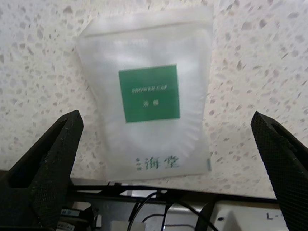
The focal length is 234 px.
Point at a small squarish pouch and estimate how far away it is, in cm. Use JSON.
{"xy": [148, 143], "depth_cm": 13.3}
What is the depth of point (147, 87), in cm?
11.8
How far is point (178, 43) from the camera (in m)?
0.114
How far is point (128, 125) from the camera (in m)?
0.128
